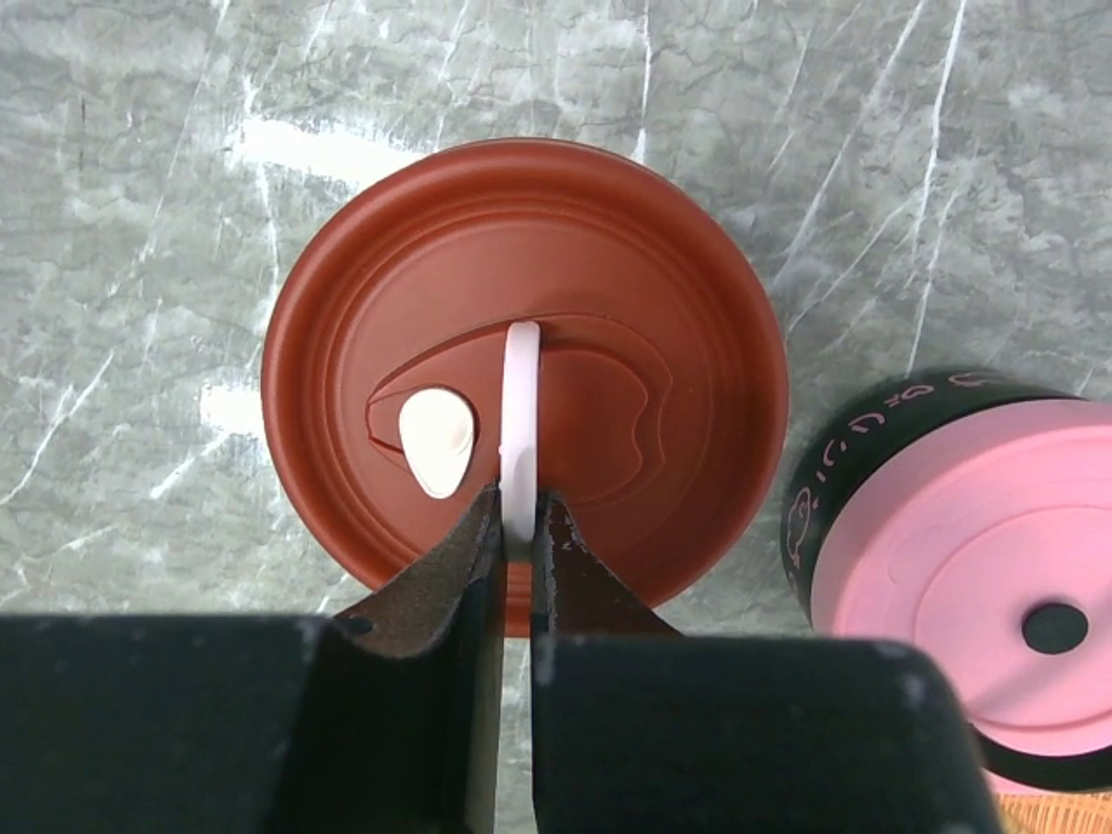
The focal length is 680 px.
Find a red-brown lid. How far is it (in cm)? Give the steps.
Position in the image: (562, 235)
Endpoints: (265, 351), (785, 383)
Apparent span = √((785 - 265)² + (383 - 351)²) = 521 px
True span ≈ 10.7 cm
Distance = focal length · true span / apparent span = 680 · 10.7 / 521 = 14.0 cm
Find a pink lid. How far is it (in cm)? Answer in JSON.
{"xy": [966, 555], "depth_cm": 18.4}
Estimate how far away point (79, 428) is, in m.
0.257
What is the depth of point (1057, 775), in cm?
17.4
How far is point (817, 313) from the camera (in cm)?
24.1
